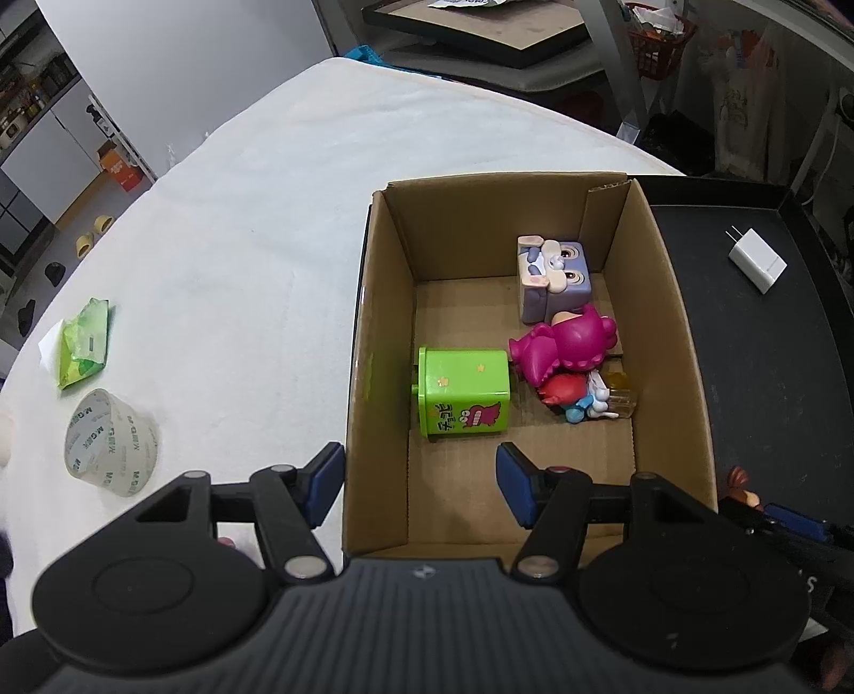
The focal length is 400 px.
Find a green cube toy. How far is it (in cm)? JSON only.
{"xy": [465, 393], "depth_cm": 20.5}
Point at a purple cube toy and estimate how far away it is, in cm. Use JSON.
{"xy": [555, 278], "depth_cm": 22.6}
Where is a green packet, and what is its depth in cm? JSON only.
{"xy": [86, 342], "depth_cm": 34.2}
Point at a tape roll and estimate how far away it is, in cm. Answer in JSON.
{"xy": [110, 443], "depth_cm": 23.5}
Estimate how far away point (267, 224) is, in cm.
37.7
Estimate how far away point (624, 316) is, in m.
0.229
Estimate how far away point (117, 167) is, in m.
1.413
